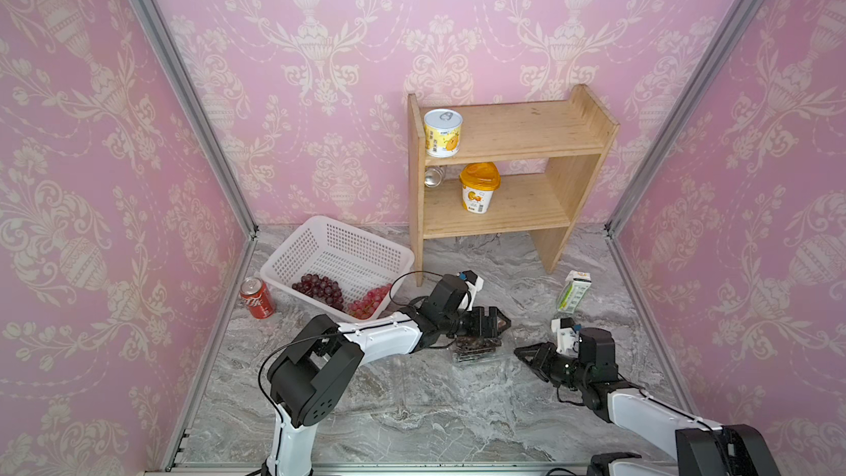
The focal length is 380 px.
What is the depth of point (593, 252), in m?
1.168
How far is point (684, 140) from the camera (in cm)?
95.3
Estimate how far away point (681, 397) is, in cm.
92.0
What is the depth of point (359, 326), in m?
0.584
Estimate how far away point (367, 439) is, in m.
0.828
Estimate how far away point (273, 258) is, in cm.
102.3
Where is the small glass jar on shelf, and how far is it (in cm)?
(434, 175), 96.4 cm
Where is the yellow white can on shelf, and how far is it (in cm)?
(442, 136), 72.2 cm
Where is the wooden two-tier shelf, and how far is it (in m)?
(525, 169), 1.095 m
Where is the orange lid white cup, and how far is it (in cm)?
(479, 181), 89.5 cm
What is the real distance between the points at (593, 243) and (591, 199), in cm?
13.9
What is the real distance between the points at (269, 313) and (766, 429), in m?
1.123
